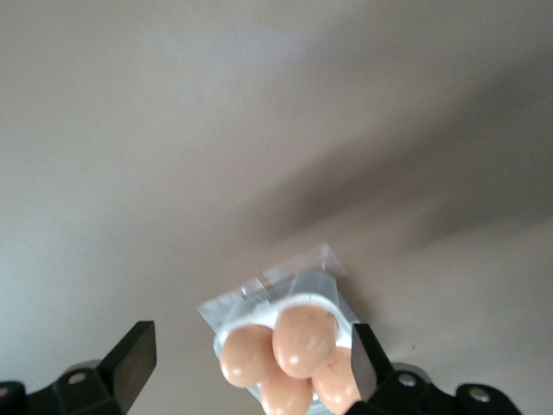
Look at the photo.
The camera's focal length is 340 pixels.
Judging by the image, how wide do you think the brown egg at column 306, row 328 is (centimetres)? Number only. 3.9
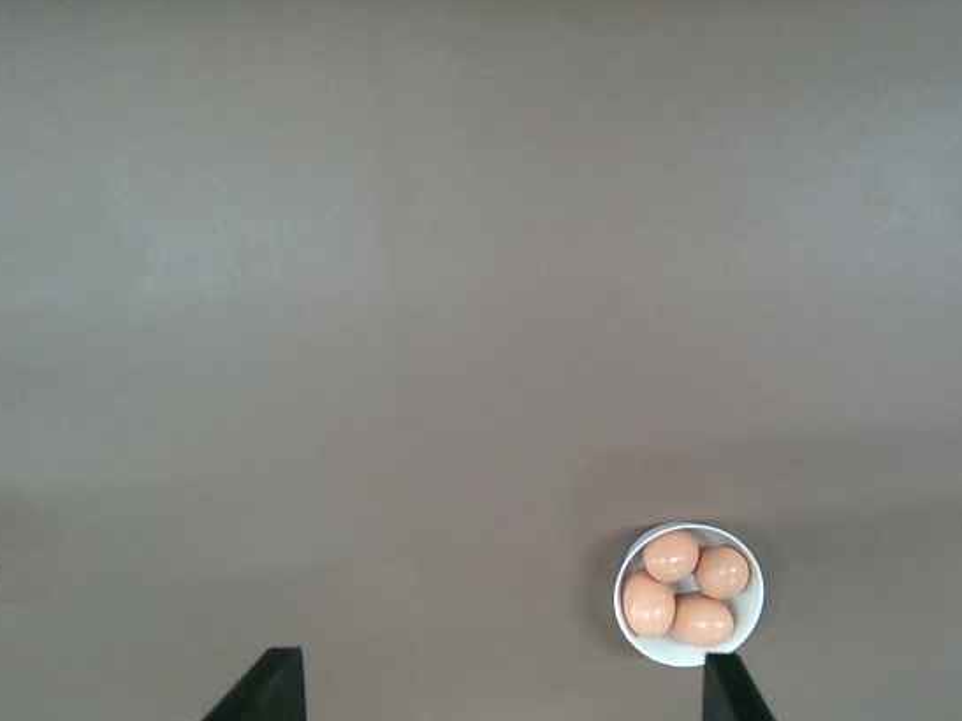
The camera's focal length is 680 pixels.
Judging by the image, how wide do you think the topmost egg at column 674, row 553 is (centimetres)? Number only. 4.3
